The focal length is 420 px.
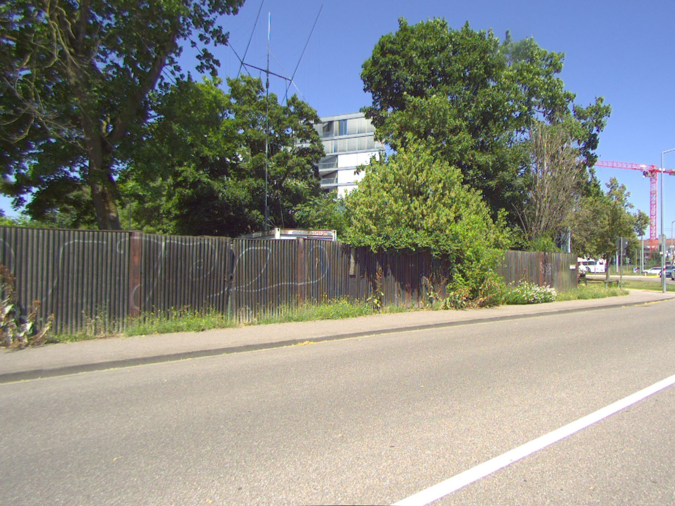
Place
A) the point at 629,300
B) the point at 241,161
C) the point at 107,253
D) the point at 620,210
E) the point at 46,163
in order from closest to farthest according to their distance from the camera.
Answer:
1. the point at 107,253
2. the point at 46,163
3. the point at 629,300
4. the point at 241,161
5. the point at 620,210

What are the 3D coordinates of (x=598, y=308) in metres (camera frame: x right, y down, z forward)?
(9.28, 1.87, 14.40)

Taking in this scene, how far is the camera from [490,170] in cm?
2033

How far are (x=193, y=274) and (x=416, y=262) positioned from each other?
23.8ft

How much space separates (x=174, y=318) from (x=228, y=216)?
921 inches

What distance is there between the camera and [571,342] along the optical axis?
783 centimetres

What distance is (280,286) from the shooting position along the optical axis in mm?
10749

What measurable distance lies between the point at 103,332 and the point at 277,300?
12.8 ft

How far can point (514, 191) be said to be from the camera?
23604mm

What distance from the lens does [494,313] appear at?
39.1 ft

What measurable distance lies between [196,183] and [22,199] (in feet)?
37.3

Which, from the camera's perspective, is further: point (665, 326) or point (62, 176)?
point (62, 176)

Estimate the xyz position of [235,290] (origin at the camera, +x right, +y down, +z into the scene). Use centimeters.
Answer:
(-245, 87, 1004)

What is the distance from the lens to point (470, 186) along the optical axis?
21.2m

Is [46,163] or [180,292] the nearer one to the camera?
[180,292]

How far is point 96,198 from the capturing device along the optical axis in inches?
652

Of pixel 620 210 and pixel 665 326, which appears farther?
pixel 620 210

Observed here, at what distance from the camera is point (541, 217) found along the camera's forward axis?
19997 mm

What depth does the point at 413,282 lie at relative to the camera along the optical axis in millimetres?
13626

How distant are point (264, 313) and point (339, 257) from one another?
9.20ft

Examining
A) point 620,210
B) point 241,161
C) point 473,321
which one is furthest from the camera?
point 620,210

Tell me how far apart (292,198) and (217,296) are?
19.5m

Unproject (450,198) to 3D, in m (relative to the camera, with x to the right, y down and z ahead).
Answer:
(4.93, -2.27, 17.93)
